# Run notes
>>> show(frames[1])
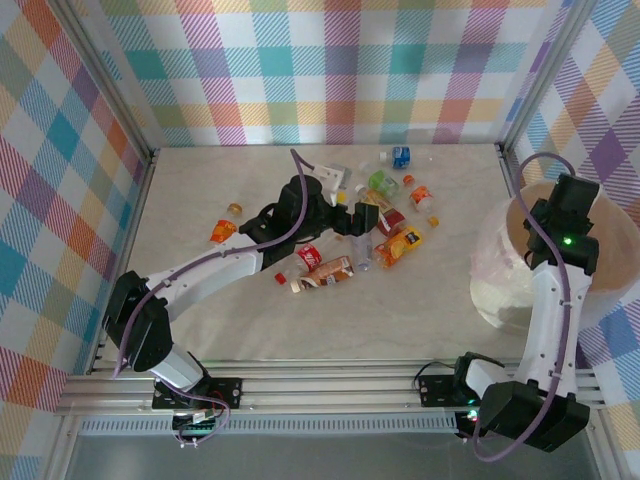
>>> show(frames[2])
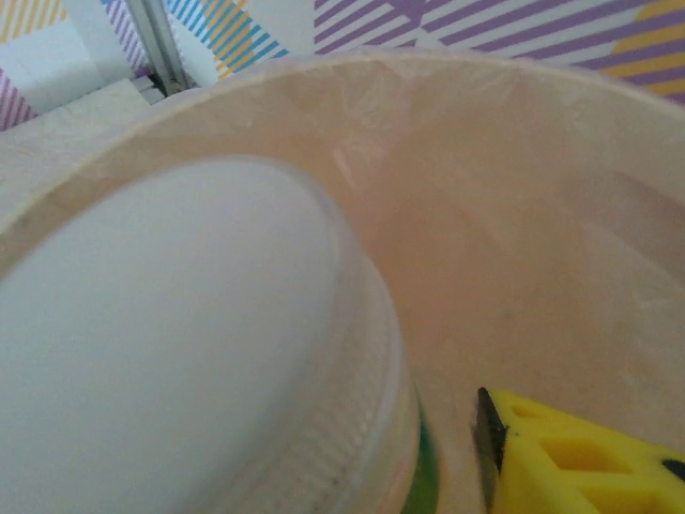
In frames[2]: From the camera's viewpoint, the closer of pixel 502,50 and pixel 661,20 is pixel 661,20.
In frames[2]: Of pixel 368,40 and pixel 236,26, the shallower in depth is pixel 368,40.
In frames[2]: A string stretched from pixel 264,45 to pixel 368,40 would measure 14.2 cm.
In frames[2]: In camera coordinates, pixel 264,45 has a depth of 35.6 cm.
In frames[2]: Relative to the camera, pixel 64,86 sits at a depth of 50.4 cm.
